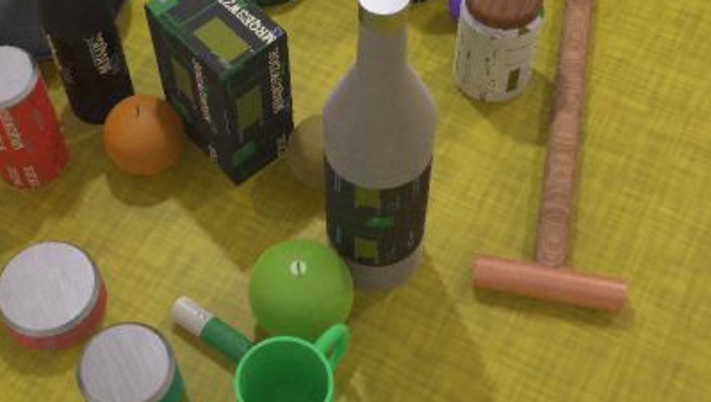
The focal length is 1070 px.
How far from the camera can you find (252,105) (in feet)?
2.755

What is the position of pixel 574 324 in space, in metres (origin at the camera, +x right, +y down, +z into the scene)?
(0.164, 0.093, 0.848)

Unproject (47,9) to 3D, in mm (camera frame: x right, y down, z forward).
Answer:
(-244, -152, 823)

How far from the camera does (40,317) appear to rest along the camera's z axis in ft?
2.642

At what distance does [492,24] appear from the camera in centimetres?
87.2

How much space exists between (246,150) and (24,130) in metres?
0.182

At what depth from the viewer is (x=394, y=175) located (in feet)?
2.366

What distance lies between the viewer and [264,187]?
91.1 cm

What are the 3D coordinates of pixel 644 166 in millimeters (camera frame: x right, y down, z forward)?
(237, -30, 925)

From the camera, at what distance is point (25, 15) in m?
1.009

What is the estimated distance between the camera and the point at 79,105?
92.5 centimetres

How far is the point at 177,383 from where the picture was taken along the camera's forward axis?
0.707m

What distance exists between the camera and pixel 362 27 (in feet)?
2.093
